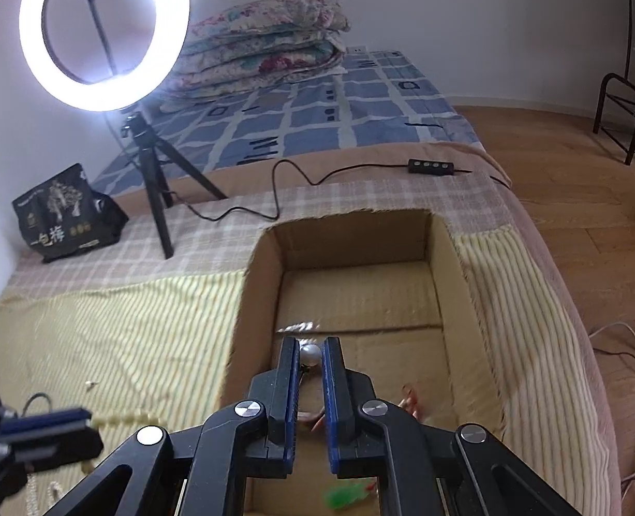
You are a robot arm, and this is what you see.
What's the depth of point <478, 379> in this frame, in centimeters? Point <478, 379> is at a depth of 18.4 centimeters.
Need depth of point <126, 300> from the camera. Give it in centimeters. The depth of point <126, 300> is 35.7 centimeters.
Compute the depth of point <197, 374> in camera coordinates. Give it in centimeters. The range from the camera to point <197, 374> is 27.2 centimeters.
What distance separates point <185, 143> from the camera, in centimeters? Point <185, 143> appears at a camera distance of 72.1 centimeters.
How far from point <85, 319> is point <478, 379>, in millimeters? Measured point to point, point <478, 379> and point <85, 319> are 458 millimeters apart.
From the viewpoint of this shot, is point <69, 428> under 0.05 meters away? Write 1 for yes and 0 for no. 0
